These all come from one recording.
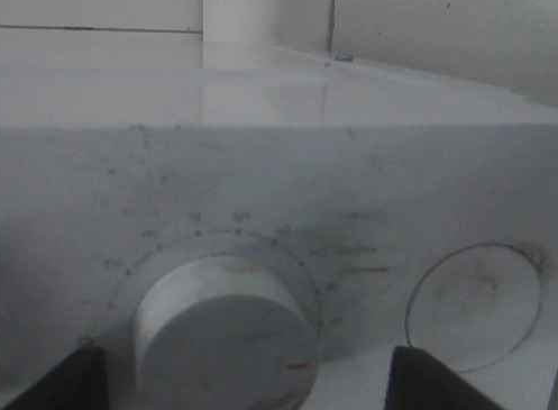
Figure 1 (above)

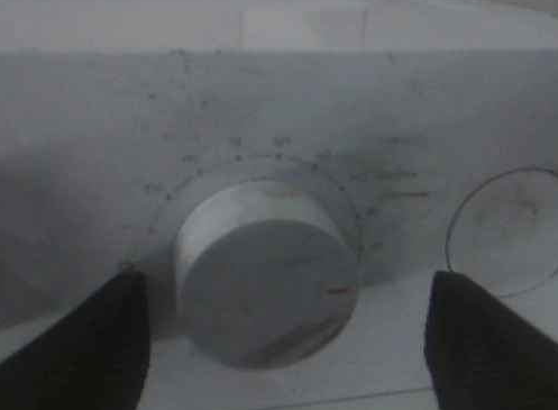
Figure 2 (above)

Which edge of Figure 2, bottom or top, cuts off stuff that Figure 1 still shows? Top
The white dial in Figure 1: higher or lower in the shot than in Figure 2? Lower
